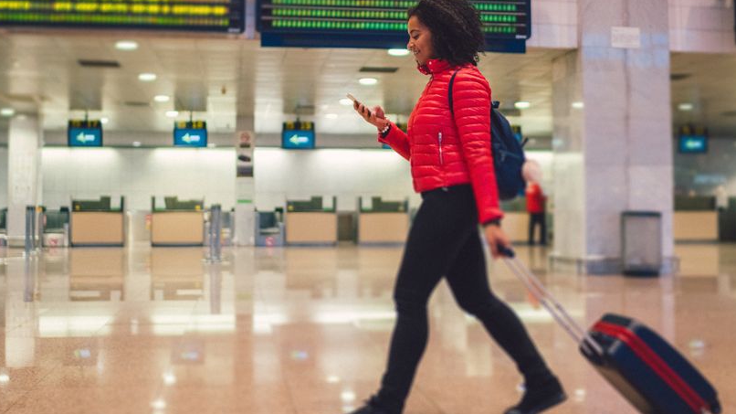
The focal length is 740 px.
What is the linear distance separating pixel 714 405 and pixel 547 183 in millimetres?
24569

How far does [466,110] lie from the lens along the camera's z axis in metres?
2.80

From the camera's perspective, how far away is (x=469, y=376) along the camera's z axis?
12.7 ft

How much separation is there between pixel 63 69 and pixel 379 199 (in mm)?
11870

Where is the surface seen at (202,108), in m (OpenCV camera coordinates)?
(-4.16, -2.47, 18.60)

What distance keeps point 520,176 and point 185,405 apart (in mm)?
1713

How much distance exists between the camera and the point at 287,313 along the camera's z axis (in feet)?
20.4

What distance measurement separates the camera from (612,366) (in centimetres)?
276

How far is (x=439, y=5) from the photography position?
2.93m

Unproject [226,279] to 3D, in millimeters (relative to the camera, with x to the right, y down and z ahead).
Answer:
(-1844, 936, 9644)

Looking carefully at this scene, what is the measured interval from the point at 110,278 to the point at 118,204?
16.3 meters

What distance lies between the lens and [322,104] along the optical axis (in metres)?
17.8

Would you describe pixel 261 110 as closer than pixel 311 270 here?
No

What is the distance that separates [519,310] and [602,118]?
505 cm

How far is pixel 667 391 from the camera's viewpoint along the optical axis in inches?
110

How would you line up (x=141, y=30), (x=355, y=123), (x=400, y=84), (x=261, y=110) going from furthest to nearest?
(x=355, y=123)
(x=261, y=110)
(x=400, y=84)
(x=141, y=30)

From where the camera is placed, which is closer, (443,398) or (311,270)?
(443,398)

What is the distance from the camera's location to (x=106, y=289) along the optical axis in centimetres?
824

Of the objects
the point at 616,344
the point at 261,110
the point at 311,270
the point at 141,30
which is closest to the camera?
the point at 616,344

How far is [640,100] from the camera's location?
1059 centimetres

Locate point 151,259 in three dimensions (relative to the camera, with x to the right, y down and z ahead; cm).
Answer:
(-428, 103, 1465)

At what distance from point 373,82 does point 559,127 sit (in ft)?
13.7

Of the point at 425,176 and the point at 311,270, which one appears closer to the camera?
the point at 425,176
